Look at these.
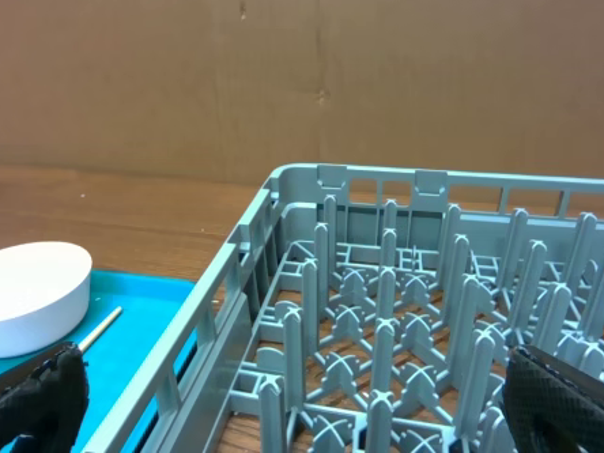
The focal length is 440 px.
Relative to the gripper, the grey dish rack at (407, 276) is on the right.
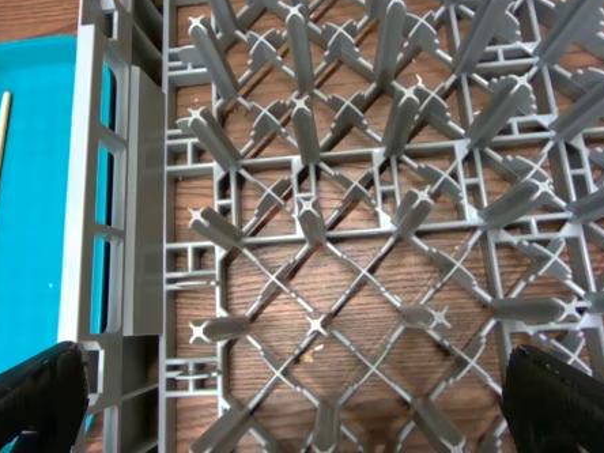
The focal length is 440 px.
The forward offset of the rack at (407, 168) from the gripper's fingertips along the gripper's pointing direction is 202 mm.
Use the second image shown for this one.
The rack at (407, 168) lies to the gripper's right.
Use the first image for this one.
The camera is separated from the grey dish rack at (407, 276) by 388 mm.
